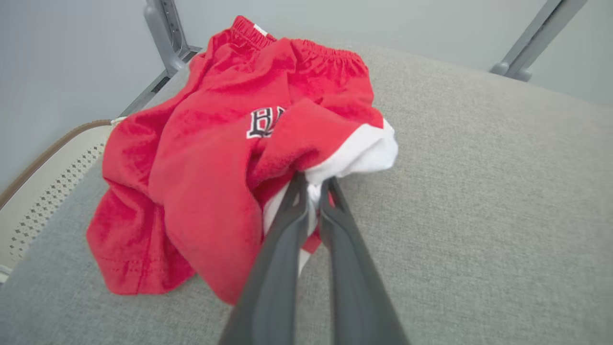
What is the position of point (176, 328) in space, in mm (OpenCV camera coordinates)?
(-71, 90, 124)

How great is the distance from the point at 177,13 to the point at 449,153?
84.6 cm

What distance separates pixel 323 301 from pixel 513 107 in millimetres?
300

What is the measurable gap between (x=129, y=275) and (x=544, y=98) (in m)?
0.463

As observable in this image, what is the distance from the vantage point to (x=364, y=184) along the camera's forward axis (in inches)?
7.05

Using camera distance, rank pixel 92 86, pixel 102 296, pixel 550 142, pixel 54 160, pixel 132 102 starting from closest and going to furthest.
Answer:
pixel 102 296
pixel 550 142
pixel 54 160
pixel 92 86
pixel 132 102

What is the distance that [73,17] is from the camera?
1.315 ft

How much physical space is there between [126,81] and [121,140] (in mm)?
548

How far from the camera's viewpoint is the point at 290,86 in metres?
0.210

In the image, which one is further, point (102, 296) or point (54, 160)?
point (54, 160)

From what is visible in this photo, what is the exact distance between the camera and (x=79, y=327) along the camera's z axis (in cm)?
12.1

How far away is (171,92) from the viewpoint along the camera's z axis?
0.227 meters

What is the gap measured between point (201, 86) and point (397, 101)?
0.188 metres

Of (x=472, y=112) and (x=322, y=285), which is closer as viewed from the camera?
(x=322, y=285)

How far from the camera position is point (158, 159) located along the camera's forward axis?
0.146 metres

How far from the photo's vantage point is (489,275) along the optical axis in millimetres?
149

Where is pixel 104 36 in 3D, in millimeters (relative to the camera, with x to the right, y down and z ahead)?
(-429, -273, 473)

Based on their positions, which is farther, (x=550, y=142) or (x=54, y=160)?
(x=54, y=160)

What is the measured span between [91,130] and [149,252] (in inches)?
19.17

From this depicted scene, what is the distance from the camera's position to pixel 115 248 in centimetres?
12.7

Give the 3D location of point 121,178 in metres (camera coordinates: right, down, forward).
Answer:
(-0.117, 0.009, 0.145)

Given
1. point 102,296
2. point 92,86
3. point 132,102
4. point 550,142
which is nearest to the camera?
point 102,296

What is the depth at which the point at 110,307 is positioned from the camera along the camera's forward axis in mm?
127
